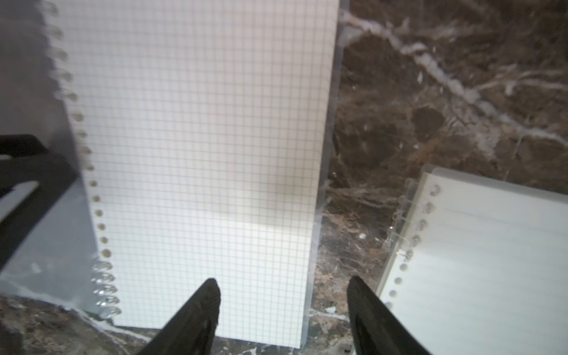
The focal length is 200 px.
Suppose the grid page near column 194, row 93 was accidentally set down in the small notebook near column 474, row 282's spot. To return it, should it go right or left in this view?

left

Looking at a see-through print of this image from behind, is the grid page near column 194, row 93 to the right or left of the small notebook near column 474, row 282?

right

In top-left-origin pixel coordinates, is the y of the grid page near column 194, row 93 minus the y of the small notebook near column 474, row 282 negative or positive?

negative

